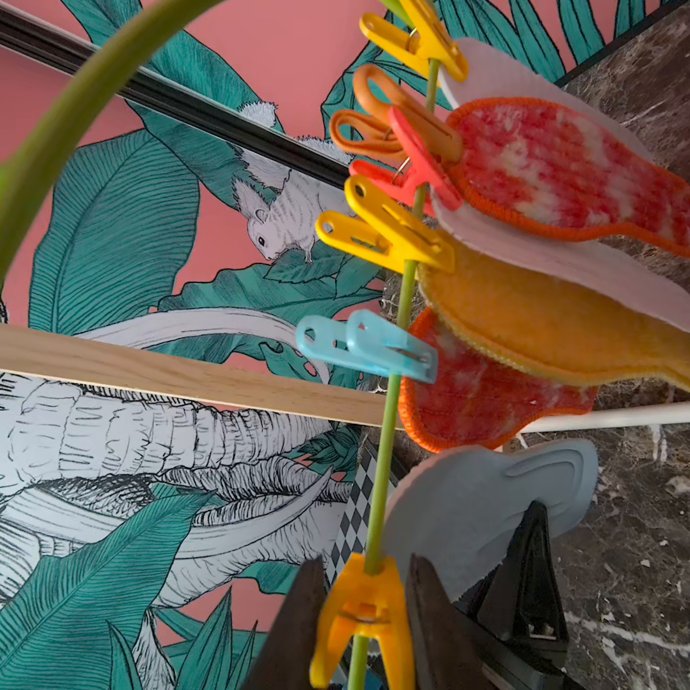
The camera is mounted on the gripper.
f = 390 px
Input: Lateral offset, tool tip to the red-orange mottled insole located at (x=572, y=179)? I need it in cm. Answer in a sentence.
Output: Laterally, the red-orange mottled insole located at (x=572, y=179) lies away from the gripper tips by 10.9 cm to the right.
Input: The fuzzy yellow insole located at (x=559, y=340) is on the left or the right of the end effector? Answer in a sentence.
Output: With respect to the fingers, the fuzzy yellow insole located at (x=559, y=340) is located on the right.
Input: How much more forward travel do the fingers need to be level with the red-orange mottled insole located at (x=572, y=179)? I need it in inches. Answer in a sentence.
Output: The fingertips would draw level with the red-orange mottled insole located at (x=572, y=179) after a forward move of 6.2 in.
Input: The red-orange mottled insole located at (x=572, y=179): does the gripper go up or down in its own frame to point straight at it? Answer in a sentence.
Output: To aim directly at the red-orange mottled insole located at (x=572, y=179), the end effector must shift, in its own frame, up.
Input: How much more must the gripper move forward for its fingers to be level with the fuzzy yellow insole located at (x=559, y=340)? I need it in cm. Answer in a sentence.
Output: Depth-wise, along the approach, the fuzzy yellow insole located at (x=559, y=340) lies in front of the fingers by 9.6 cm.
